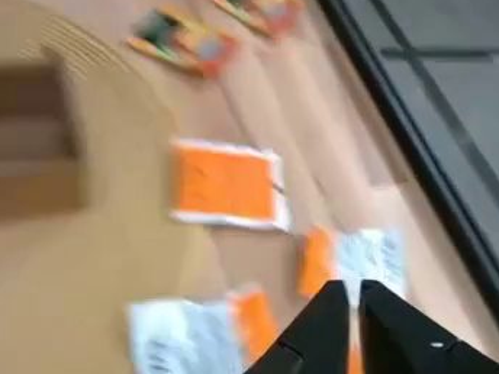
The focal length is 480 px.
[request] In order to align with the orange sachets @ <228, 186>, should the arm translate left or right?
[reply] Left.
[request] What is the remaining forward travel for the fingers to reach the orange sachets @ <228, 186>? Answer in mm.
[reply] 234 mm.
